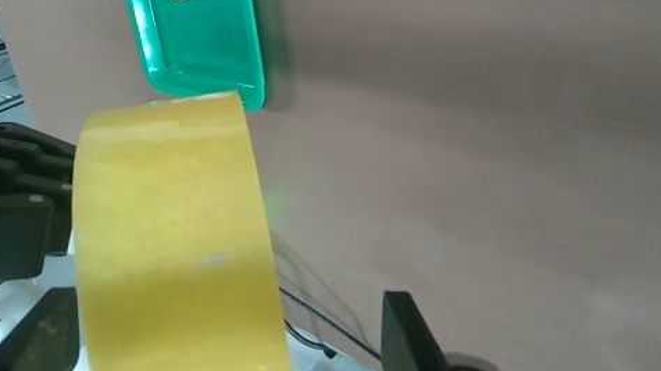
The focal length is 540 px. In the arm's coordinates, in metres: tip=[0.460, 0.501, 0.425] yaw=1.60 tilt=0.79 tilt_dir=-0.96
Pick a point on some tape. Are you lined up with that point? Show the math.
Tape: pixel (179, 245)
Spot straight below the gripper: (236, 304)
Gap right in the image: about -0.010 m
Gap up in the image: about 0.026 m
Image right, in the arm's axes = (cos(yaw), sin(yaw)) = (cos(1.60), sin(1.60)) = (-0.029, 1.000)
Image up, in the arm's axes = (-sin(yaw), cos(yaw)) = (-1.000, -0.029)
Move = gap right * image right + gap up * image up = -0.010 * (-0.029, 1.000) + 0.026 * (-1.000, -0.029) = (-0.026, -0.011) m
Target = tip + move = (0.460, 0.501) + (-0.026, -0.011) = (0.434, 0.490) m
Distance to move = sqrt((-0.026)^2 + (-0.011)^2) = 0.028 m
Lined up (within 0.02 m)? 0.028 >= 0.02, so no
